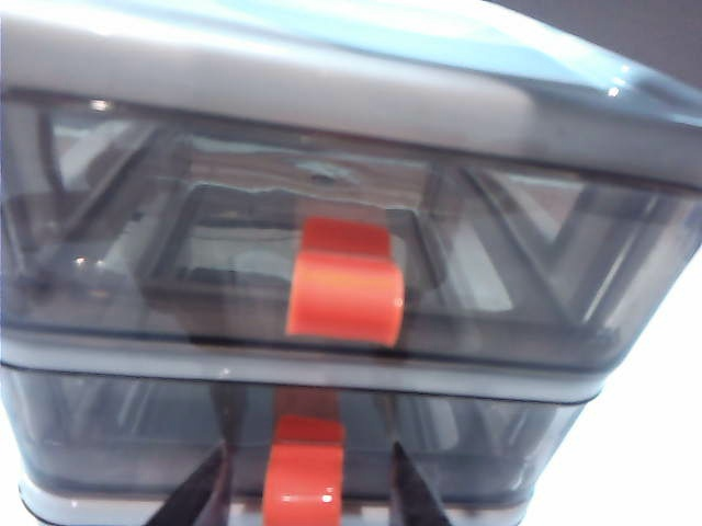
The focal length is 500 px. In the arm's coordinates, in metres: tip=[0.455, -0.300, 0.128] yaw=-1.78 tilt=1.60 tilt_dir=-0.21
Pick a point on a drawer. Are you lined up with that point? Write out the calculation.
Drawer: at (307, 423)
Going straight down, the gripper lands at: (311, 463)
Offset right in the picture ≈ -0.002 m
Offset up in the picture ≈ 0.009 m
Picture right, in the arm's axes = (cos(yaw), sin(yaw)) = (cos(-1.78), sin(-1.78)) = (-0.208, -0.978)
Picture up, in the arm's axes = (-sin(yaw), cos(yaw)) = (0.978, -0.208)
Move = offset right × picture right + offset up × picture up = -0.002 × (-0.208, -0.978) + 0.009 × (0.978, -0.208) = (0.009, 0.000) m
Goal = tip + move = (0.455, -0.300) + (0.009, 0.000) = (0.464, -0.300) m
Length of the move = √(0.009² + 0.000²) = 0.009 m
Lined up (within 0.02 m)? 0.009 < 0.02, so yes
